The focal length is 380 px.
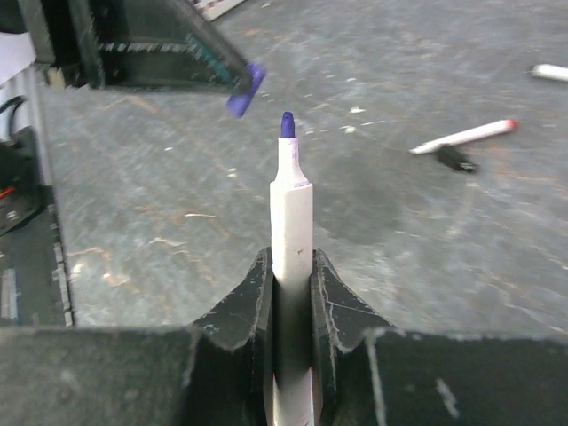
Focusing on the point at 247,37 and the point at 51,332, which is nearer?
the point at 51,332

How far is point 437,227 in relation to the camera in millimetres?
293

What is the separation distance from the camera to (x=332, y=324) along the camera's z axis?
0.260 ft

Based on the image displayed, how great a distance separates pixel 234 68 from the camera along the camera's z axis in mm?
213

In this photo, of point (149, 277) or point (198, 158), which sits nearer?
point (149, 277)

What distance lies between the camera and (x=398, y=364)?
0.109ft

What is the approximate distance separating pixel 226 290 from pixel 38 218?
304mm

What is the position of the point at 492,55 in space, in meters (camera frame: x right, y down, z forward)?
(0.197, -0.149, 0.353)

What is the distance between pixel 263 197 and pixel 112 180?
8.49 inches

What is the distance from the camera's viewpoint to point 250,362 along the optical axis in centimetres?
6.2

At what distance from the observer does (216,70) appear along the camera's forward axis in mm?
214

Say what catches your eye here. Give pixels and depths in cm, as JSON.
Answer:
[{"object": "thin white-barrelled pen", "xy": [290, 204], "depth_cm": 10.8}, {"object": "held cap", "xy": [239, 105], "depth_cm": 22.7}]

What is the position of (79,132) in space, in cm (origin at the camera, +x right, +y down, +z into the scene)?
(-29.2, -11.5, 55.7)

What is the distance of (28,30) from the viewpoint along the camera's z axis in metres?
0.185

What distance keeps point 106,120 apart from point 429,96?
0.430 meters

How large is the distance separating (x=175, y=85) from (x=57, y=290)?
0.309 metres

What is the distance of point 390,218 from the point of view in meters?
0.311

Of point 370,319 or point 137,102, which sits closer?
point 370,319
